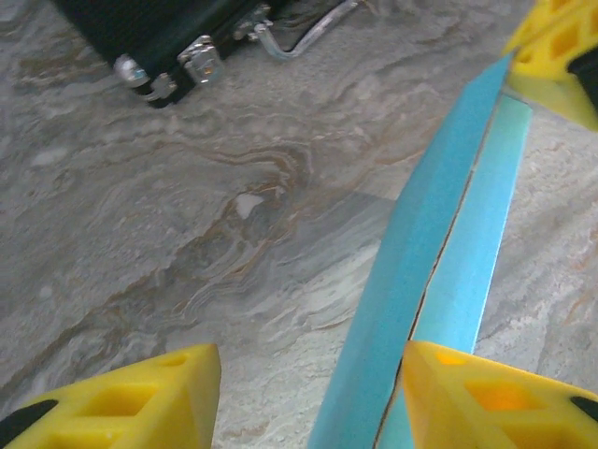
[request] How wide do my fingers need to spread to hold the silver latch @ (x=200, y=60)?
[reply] 27 millimetres
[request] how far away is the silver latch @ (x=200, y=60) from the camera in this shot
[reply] 265 millimetres
